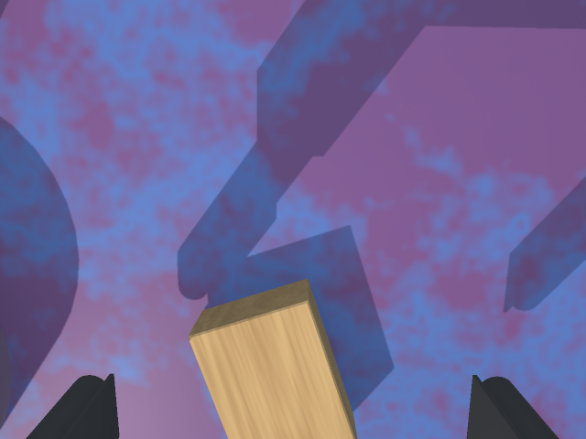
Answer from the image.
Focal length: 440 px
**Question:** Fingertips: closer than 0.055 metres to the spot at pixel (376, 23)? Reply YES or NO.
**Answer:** NO

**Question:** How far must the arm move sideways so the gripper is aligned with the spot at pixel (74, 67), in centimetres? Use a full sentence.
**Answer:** Measured left/right from the fingertips, the spot at pixel (74, 67) sits 7.0 centimetres to the left.

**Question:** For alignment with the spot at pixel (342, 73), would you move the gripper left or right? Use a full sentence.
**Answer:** Relative to the end effector, the spot at pixel (342, 73) falls on the right.

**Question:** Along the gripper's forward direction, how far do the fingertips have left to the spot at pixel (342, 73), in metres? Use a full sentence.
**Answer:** The approach-axis offset between the TCP and the spot at pixel (342, 73) is 0.033 metres.

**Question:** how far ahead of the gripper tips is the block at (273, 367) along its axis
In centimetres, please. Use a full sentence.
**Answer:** The remaining forward travel before the fingers are even with the block at (273, 367) is 1.0 centimetres.

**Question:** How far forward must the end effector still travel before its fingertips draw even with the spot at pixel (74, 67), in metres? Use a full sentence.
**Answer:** Depth-wise, along the approach, the spot at pixel (74, 67) lies in front of the fingers by 0.035 metres.

